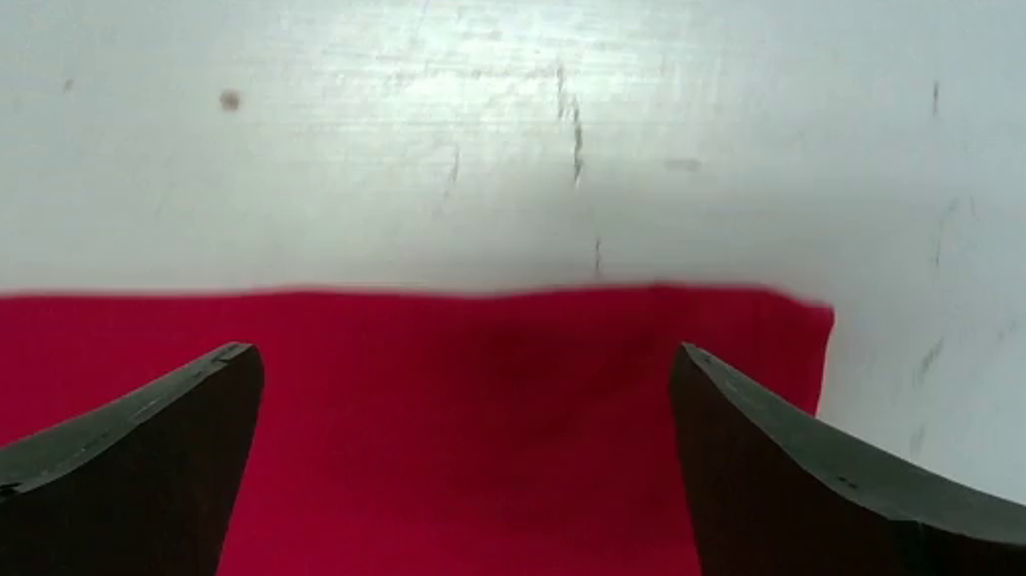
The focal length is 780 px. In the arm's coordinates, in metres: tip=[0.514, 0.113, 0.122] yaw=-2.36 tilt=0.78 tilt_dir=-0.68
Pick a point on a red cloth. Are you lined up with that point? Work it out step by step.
Red cloth: pixel (462, 567)
Where the gripper would land if lowered straight down: (512, 297)
Gap right in the picture: about -0.015 m
Gap up in the picture: about -0.092 m
Picture right, in the arm's axes = (cos(yaw), sin(yaw)) = (cos(-2.36), sin(-2.36)) = (-0.710, -0.704)
Picture up, in the arm's axes = (-sin(yaw), cos(yaw)) = (0.704, -0.710)
Move = gap right * picture right + gap up * picture up = -0.015 * (-0.710, -0.704) + (-0.092) * (0.704, -0.710) = (-0.054, 0.076) m
Target = tip + move = (0.514, 0.113) + (-0.054, 0.076) = (0.460, 0.189) m
Length of the move = sqrt((-0.054)^2 + 0.076^2) = 0.093 m
Lined up (within 0.02 m)? 0.093 >= 0.02, so no
